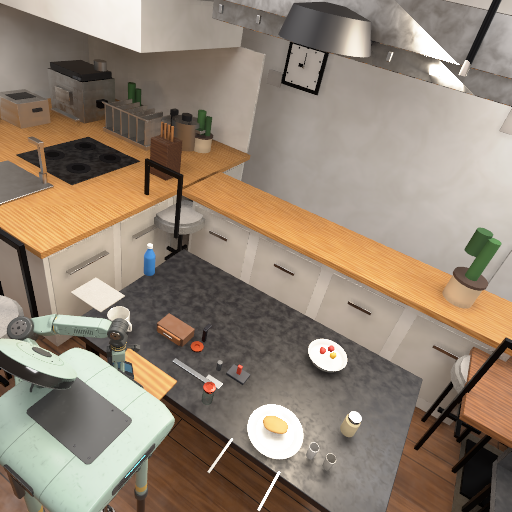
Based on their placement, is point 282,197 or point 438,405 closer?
point 438,405

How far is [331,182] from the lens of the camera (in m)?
4.475

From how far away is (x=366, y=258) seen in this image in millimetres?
2858

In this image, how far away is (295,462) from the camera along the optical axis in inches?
66.37

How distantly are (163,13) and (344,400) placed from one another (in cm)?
267.5

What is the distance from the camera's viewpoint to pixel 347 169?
14.145ft

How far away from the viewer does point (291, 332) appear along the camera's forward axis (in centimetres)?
229.7

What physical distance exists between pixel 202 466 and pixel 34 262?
1618 millimetres

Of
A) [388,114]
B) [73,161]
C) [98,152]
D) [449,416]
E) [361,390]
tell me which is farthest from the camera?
[388,114]

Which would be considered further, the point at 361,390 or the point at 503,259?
the point at 503,259

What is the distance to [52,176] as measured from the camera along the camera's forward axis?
295.4cm

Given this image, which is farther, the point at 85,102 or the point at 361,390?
the point at 85,102

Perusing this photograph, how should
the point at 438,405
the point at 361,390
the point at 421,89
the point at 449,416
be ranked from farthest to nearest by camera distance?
1. the point at 421,89
2. the point at 438,405
3. the point at 449,416
4. the point at 361,390

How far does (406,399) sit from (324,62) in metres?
3.283

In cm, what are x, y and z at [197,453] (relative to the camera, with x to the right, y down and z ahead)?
(-36.2, 122.2, 241.5)

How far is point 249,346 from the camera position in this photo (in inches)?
84.75

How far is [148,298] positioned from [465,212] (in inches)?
126.86

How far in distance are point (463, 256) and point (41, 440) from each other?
411.3 centimetres

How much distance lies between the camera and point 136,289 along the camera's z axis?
234.1 cm

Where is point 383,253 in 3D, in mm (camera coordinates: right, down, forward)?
(966, -19, 2958)

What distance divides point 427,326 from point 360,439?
110.6cm

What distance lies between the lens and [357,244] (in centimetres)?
299.3

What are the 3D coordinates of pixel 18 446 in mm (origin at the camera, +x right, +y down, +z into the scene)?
(-647, 519, 1064)
